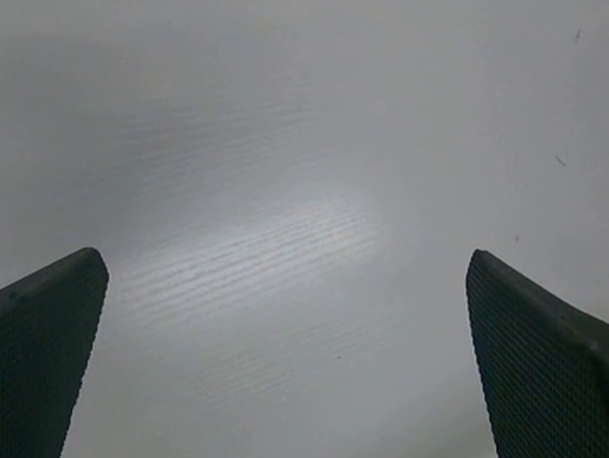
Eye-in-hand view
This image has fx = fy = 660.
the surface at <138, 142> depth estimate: 305 mm
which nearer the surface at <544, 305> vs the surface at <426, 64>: the surface at <544, 305>
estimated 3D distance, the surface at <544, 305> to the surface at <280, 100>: 255 mm
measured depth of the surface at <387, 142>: 398 mm
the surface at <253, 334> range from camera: 374 mm
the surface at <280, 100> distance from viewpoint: 345 mm
